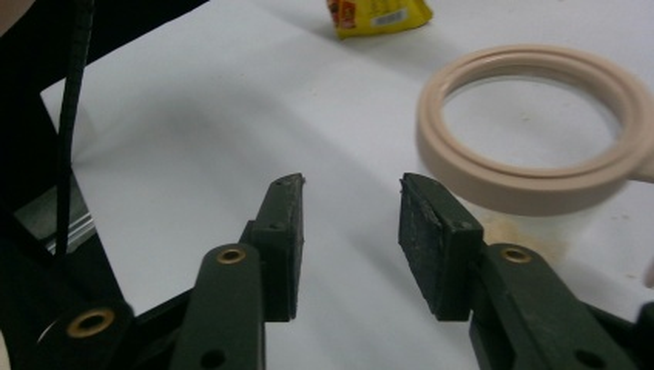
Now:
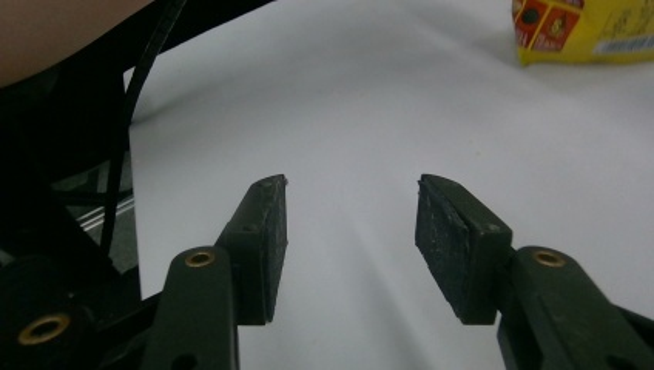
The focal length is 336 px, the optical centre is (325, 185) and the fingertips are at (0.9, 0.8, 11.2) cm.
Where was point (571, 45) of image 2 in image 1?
[359, 22]
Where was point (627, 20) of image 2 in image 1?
[376, 4]
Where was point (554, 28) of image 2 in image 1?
[347, 13]
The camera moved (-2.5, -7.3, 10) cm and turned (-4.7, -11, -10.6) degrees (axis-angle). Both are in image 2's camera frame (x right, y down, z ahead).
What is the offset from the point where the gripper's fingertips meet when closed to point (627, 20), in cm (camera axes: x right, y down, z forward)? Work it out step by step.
Same point in image 1: (376, 4)
Lens distortion: small
With the camera's turn undone = (376, 4) rotated by (4.7, 11, 10.6) degrees = (489, -25)
Parallax in x = 489 − 627 = -138 px
Pixels from centre = 489 − 325 = 164 px
Depth = (focal length × move right − pixels from centre × move ahead) / parallax = (336 × (-2.5) − 164 × 10) / (-138) = (-840 − 1640) / (-138) = -2480 / (-138) = 18.0 cm
Right of the camera = (x − centre x) × depth / focal length = (627 − 325) × 18.0 / 336 = 16.2 cm
Down from the camera = (y − centre y) × depth / focal length = (20 − 185) × 18.0 / 336 = -8.8 cm
Offset = (right, down, depth) − fingertips = (16.2, -8.8, 18.0) − (0.9, 0.8, 11.2) = (15.3, -9.6, 6.8) cm
Would the fingertips close on that exact spot? no
